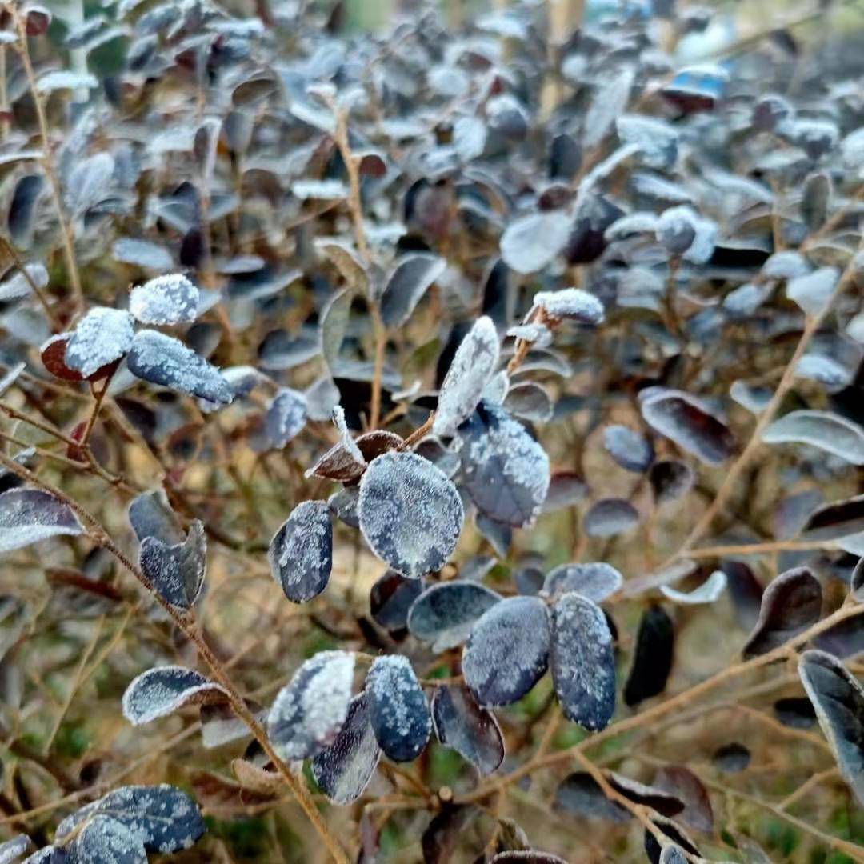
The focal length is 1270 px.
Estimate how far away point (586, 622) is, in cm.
28.5
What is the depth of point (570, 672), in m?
0.28
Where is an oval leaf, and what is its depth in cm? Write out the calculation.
Location: (582, 661)
Edge pixels: (574, 594), (591, 730)
Apparent size = √((591 - 574)² + (730 - 594)²) = 137 px
Physical size ≈ 3.0 cm
Depth = focal length × physical size / apparent size = 1270 × 3.0 / 137 = 27.8 cm
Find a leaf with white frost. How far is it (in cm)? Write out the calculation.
Location: (144, 818)
Edge pixels: (63, 819), (203, 821)
Apparent size = √((203 - 63)² + (821 - 819)²) = 140 px
Physical size ≈ 3.2 cm
Depth = focal length × physical size / apparent size = 1270 × 3.2 / 140 = 29.0 cm
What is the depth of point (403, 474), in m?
0.26
